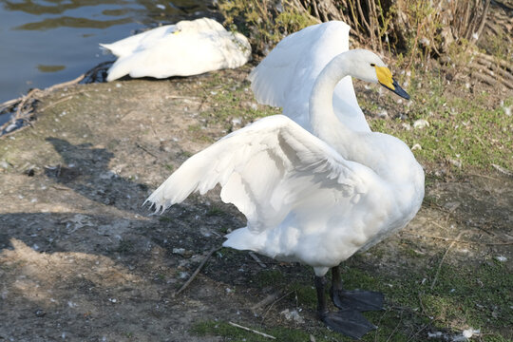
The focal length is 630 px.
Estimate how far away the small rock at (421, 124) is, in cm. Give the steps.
Opposite edges: (412, 126), (428, 121)
Real size ~ 16.9 cm
Size in pixels = sqrt((428 - 412)**2 + (126 - 121)**2) = 17 px
Depth = focal length * real size / size in pixels = 630 * 16.9 / 17 = 626.3 cm
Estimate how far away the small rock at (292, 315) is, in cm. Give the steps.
Opposite edges: (280, 313), (304, 320)
Real size ~ 16.8 cm
Size in pixels = sqrt((304 - 280)**2 + (320 - 313)**2) = 25 px
Depth = focal length * real size / size in pixels = 630 * 16.8 / 25 = 423.4 cm
